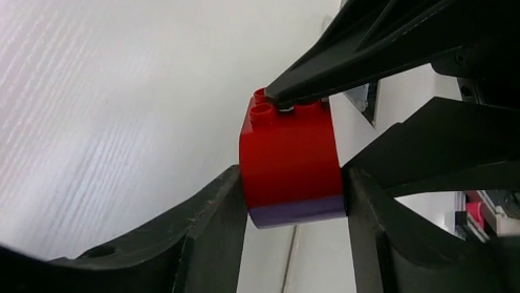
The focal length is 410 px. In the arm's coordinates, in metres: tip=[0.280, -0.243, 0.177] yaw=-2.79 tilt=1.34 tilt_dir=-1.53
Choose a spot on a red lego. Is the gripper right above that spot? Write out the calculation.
Red lego: pixel (290, 170)
Spot straight below the gripper: (75, 211)
Error right in the picture ≈ -0.016 m (measured in the arm's xy plane; from this camera angle, the point appears right of the landing spot)
Error up in the picture ≈ -0.002 m
Picture right, in the arm's axes = (cos(yaw), sin(yaw)) = (cos(-2.79), sin(-2.79)) = (-0.939, -0.344)
Picture up, in the arm's axes = (-sin(yaw), cos(yaw)) = (0.344, -0.939)
Move = error right * picture right + error up * picture up = -0.016 * (-0.939, -0.344) + (-0.002) * (0.344, -0.939) = (0.014, 0.007) m
Target = tip + move = (0.280, -0.243) + (0.014, 0.007) = (0.294, -0.236) m
Length of the move = sqrt(0.014^2 + 0.007^2) = 0.016 m
Lined up (within 0.02 m)? 0.016 < 0.02, so yes
